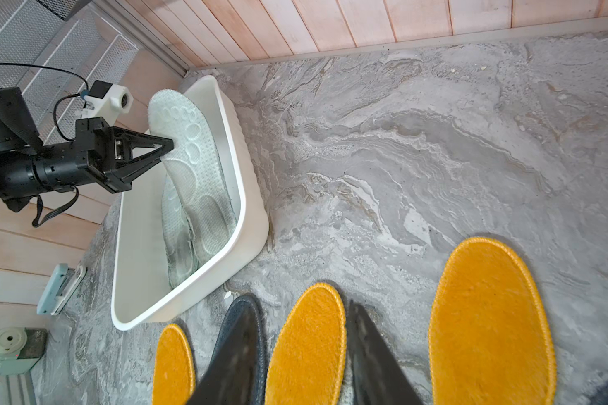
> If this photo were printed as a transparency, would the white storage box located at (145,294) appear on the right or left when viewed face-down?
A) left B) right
B
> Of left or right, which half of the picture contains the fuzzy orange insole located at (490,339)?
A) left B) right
B
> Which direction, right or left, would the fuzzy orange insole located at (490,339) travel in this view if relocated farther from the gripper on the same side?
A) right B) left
A
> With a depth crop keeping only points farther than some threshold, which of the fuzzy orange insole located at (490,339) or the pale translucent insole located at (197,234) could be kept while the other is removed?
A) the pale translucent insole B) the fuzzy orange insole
A
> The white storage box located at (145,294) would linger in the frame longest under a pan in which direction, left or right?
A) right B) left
B
